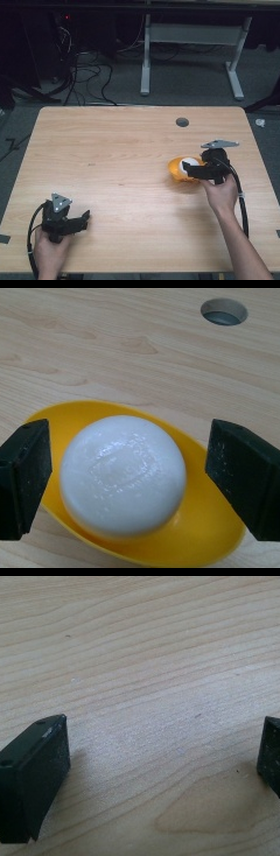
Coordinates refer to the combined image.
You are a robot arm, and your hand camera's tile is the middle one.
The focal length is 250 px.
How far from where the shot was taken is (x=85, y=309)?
0.291 metres

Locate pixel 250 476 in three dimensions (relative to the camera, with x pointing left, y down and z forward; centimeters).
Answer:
(-3.3, 1.5, 8.2)

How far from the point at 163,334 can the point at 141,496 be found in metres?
0.202

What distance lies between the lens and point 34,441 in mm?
80

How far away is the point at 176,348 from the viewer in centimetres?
26.1

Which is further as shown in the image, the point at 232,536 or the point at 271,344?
the point at 271,344

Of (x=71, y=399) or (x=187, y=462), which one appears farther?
(x=71, y=399)

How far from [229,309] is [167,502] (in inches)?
10.54

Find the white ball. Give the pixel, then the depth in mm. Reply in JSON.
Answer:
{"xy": [124, 473], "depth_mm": 124}

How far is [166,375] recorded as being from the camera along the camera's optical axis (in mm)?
242

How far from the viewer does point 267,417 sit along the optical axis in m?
0.221

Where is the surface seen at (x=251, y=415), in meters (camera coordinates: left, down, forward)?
(-0.091, -0.010, 0.222)

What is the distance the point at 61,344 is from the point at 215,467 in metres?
0.220

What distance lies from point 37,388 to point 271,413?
20.5cm

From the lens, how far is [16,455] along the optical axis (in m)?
0.069

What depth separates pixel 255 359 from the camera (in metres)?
0.256

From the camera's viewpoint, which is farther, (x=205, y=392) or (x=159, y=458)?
(x=205, y=392)

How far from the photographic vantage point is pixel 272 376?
0.246 metres
